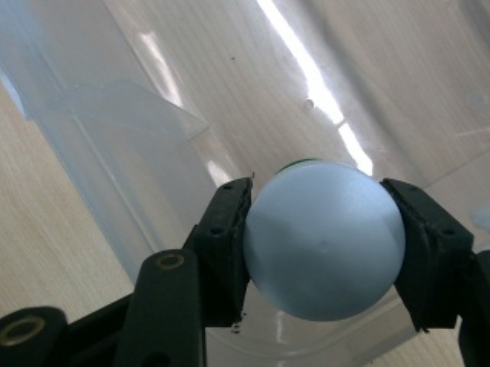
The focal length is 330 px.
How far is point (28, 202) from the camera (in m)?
0.19
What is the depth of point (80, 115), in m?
0.10
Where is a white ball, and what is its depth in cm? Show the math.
Position in the image: (325, 233)
Opposite edges: (245, 229), (402, 253)
Span in pixels = sqrt((402 - 245)^2 + (253 - 229)^2) = 159 px
Physical span ≈ 3.9 cm
Distance from the camera = focal length * physical span / span in pixels = 330 * 3.9 / 159 = 8.1 cm
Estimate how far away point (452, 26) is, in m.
0.18
